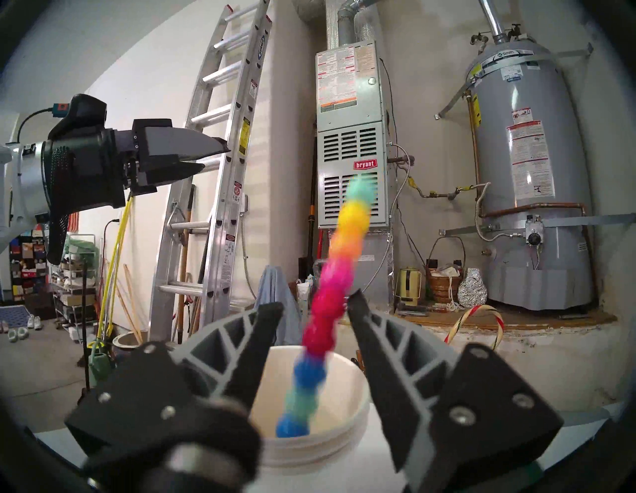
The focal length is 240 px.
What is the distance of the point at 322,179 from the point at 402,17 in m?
1.875

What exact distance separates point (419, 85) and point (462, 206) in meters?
1.013

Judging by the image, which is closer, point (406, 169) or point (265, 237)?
point (265, 237)

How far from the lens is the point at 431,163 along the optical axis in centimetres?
172.4

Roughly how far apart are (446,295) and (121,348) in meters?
2.036

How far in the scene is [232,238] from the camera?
107.5cm

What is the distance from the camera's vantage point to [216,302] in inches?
38.92

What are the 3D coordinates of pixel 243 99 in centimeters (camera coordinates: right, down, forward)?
(-35.9, -72.1, 116.3)

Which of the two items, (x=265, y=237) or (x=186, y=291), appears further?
(x=265, y=237)

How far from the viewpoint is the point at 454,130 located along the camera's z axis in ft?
5.429

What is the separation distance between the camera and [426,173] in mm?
1739

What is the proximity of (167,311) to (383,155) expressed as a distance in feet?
4.349

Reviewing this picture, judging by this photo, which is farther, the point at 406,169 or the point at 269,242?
the point at 406,169

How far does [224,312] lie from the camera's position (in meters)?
1.020

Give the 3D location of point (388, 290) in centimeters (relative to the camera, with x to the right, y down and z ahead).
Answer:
(39.8, 26.4, 128.2)

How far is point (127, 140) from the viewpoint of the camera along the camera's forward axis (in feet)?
0.581

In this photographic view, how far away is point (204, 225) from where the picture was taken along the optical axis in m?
1.080

